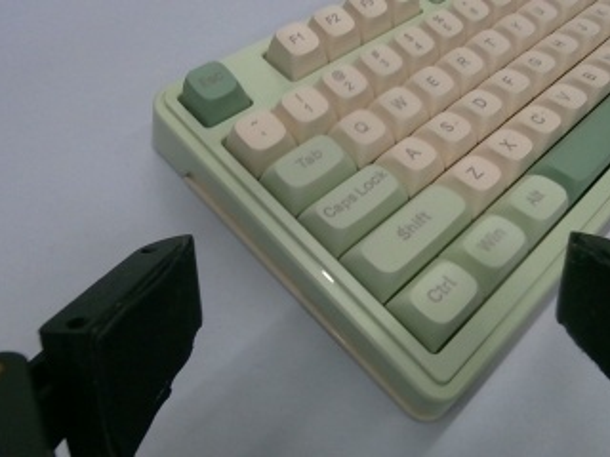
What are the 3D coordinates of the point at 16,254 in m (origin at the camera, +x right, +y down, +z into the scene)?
(-0.102, 0.009, 0.154)

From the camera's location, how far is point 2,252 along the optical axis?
0.509 ft

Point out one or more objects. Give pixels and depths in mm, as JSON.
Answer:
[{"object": "Ctrl key", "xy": [439, 292], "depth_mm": 110}]

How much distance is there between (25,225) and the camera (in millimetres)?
161

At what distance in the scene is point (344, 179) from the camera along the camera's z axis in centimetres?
13.4

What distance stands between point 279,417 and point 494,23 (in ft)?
0.595

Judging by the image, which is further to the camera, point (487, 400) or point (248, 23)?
point (248, 23)

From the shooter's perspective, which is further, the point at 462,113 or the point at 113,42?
the point at 113,42

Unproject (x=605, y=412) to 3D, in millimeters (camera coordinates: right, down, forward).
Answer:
(89, 55, 116)

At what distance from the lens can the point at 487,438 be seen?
114 mm

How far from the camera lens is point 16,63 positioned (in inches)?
8.47

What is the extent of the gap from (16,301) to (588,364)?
7.37 inches

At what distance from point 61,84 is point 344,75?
5.59 inches

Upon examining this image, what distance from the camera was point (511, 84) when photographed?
0.152 meters

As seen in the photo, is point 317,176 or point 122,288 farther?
point 317,176

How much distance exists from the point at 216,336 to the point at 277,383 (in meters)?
0.025

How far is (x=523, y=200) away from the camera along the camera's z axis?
125mm

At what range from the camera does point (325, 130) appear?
0.469 feet
